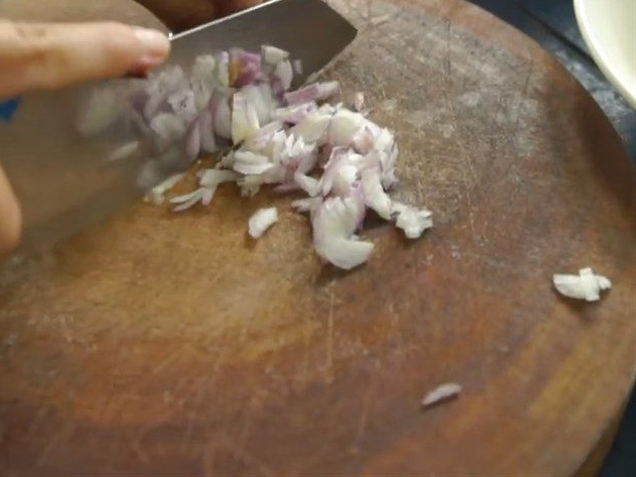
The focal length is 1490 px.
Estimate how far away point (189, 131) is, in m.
0.51
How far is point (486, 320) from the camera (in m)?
0.46
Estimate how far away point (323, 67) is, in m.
0.54
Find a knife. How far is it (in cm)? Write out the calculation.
Pixel: (96, 134)
Endpoints: (14, 186), (330, 7)
Size in pixels = √((330 - 14)² + (186 - 7)²) = 363 px
True size ≈ 12.0 cm
Distance = focal length · true size / size in pixels = 1490 · 12.0 / 363 = 49.3 cm
